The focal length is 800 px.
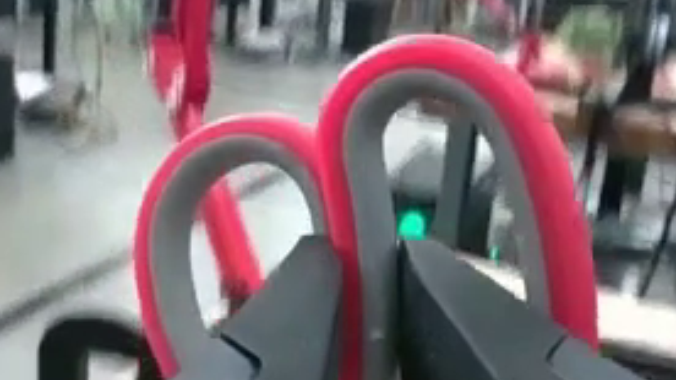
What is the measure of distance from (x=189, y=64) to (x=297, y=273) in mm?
332

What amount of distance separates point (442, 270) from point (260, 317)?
25 millimetres

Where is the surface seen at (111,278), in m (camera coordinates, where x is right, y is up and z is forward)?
(-0.733, -0.282, 2.551)

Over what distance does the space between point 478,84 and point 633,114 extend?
141.6cm

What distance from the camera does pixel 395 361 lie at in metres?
0.102

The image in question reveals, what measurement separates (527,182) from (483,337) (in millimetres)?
26

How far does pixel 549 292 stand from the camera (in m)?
0.096

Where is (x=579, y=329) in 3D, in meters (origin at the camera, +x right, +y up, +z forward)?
(0.028, -0.016, 0.094)

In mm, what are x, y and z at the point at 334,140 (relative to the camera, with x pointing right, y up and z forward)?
(-1, 6, 102)

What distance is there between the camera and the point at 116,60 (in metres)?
5.248

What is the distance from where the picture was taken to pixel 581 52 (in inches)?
69.59

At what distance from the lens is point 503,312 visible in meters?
0.082

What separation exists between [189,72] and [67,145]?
3563 mm

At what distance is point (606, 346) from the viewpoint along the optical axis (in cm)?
59.1

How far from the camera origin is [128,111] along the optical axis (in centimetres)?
437.8

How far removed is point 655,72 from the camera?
5.099 ft

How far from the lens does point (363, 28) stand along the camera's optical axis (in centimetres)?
561.3
